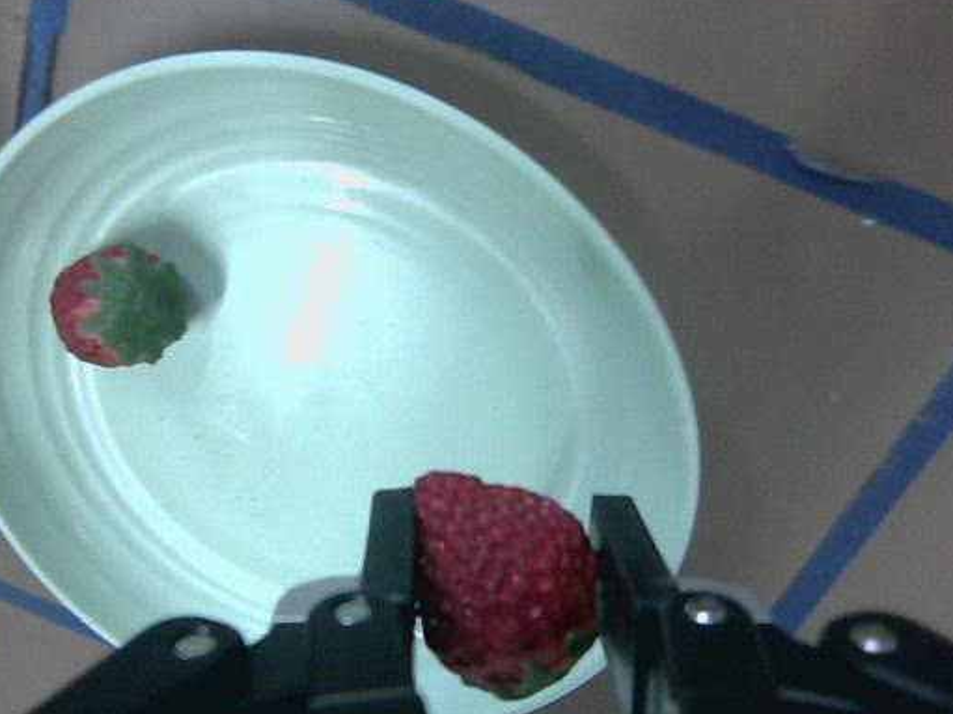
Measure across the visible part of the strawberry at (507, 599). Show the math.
Physical size ≈ 3.4 cm
Edge pixels: (503, 488), (511, 698)
Size in the image = √((511 - 503)² + (698 - 488)²) = 210 px
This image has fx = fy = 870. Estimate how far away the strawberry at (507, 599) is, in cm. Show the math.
Depth = focal length · physical size / size in the image = 870 · 3.4 / 210 = 14.1 cm
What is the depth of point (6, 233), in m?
0.22
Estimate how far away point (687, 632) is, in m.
0.11
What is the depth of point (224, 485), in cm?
25.9
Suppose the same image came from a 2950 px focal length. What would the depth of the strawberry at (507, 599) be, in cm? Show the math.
Depth = focal length · physical size / size in the image = 2950 · 3.4 / 210 = 47.8 cm
